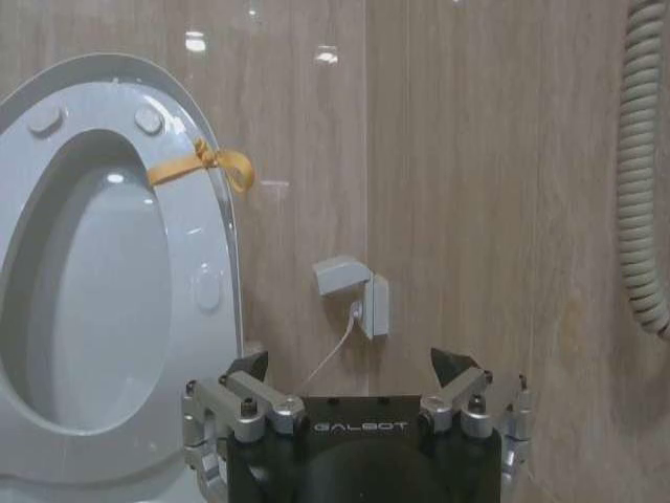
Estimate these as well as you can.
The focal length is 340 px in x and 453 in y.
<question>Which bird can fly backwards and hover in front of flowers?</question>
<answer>The hummingbird</answer>
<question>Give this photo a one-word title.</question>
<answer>Bathroom</answer>
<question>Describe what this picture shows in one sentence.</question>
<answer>A robot gripper faces a bathroom wall with a raised toilet seat tied with a yellow ribbon on the left, a white wall outlet with its cover open in the middle, and a coiled cord on the right.</answer>
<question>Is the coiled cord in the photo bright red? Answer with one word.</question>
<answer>No</answer>
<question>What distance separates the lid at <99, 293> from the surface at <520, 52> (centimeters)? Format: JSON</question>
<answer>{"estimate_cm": 61.6}</answer>
